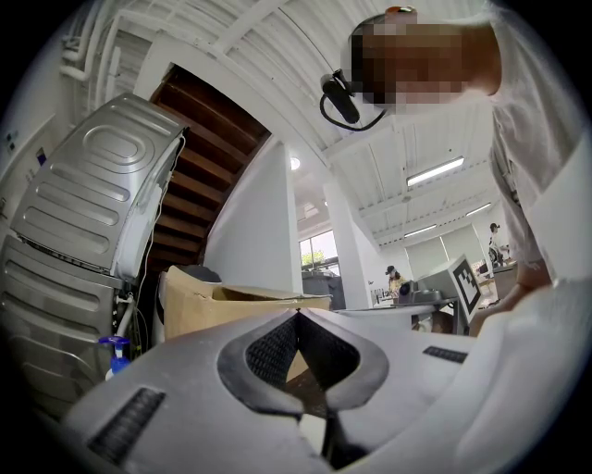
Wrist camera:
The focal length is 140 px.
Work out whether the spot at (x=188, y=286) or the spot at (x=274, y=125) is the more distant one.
spot at (x=274, y=125)

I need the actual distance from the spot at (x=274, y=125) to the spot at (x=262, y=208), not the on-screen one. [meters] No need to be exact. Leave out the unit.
0.9

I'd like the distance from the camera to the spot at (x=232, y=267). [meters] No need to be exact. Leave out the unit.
1.3

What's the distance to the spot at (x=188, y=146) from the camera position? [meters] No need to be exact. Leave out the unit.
1.1

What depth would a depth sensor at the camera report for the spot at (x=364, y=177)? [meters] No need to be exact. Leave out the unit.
2.3

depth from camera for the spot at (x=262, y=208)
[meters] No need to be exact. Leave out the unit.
1.3

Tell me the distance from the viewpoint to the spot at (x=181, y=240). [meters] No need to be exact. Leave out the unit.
1.6

